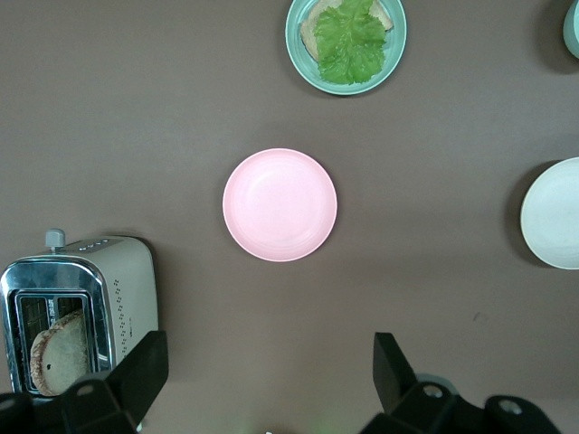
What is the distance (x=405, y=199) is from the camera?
0.633 m

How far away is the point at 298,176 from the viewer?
625 millimetres

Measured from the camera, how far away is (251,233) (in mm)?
637

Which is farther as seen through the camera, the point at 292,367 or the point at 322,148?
the point at 292,367

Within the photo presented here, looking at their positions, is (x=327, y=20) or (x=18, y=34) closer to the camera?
(x=327, y=20)

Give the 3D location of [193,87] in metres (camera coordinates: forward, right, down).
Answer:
(0.612, -0.174, -0.234)

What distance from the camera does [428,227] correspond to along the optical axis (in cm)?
64.0

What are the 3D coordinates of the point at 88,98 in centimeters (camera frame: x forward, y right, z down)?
(61.7, -36.2, -21.8)

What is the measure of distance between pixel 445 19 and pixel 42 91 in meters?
0.713

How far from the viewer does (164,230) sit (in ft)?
2.130

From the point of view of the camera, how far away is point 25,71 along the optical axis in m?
0.612

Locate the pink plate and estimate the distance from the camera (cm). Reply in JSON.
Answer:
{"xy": [279, 204], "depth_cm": 63.4}

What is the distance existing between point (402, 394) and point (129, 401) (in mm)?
92

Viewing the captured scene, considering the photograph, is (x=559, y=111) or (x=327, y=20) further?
(x=559, y=111)

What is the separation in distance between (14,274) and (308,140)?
49.0cm

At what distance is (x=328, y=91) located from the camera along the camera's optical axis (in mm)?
596

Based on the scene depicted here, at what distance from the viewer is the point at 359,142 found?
621mm

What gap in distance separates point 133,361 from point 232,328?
57.3 centimetres
